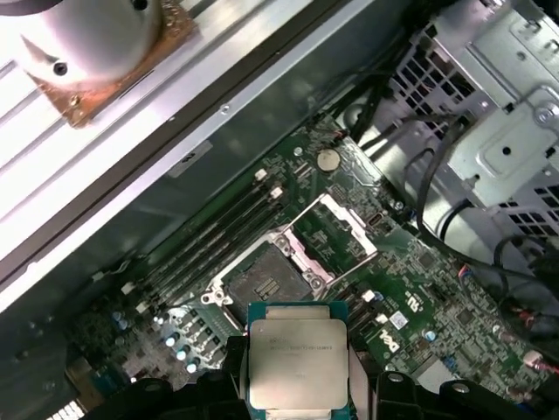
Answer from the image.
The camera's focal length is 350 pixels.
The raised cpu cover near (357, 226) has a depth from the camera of 0.259 m.
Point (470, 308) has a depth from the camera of 0.299 m.
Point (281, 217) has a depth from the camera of 0.307 m.
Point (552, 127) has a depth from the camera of 0.228 m.
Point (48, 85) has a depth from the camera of 0.327 m.
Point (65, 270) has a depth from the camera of 0.199 m.
